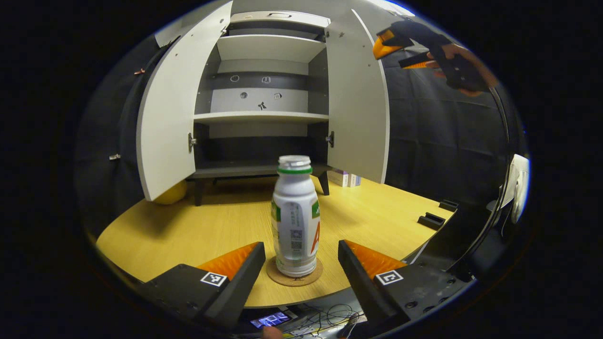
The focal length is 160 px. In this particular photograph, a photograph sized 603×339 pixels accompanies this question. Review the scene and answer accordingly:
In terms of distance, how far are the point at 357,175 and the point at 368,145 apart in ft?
0.34

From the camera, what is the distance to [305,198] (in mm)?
164

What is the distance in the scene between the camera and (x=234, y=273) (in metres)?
0.08

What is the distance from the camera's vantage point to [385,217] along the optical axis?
16.20 inches

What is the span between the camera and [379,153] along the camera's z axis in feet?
1.07

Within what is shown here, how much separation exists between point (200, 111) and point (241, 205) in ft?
1.42

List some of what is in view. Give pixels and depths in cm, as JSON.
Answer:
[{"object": "tabletop", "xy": [196, 227], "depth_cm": 31.7}, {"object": "cabinet", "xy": [267, 101], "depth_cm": 69.4}, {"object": "yellow ball", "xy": [171, 193], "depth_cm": 40.2}, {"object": "round coaster", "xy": [294, 281], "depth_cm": 18.7}, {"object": "bottle", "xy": [295, 217], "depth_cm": 16.4}]

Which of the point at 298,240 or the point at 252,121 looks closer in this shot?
the point at 298,240

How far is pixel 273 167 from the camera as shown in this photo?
1.703 feet

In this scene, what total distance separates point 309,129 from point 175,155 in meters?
0.59

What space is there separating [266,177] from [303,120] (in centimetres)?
42.5

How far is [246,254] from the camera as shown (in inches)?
4.40

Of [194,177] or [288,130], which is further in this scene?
[288,130]

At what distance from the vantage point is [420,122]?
1.00 metres

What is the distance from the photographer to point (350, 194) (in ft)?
1.98

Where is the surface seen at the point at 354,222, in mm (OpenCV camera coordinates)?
(153, 170, 391)

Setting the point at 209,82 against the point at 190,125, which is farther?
the point at 209,82

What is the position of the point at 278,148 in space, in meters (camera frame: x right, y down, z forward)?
(-0.112, -0.121, 0.742)
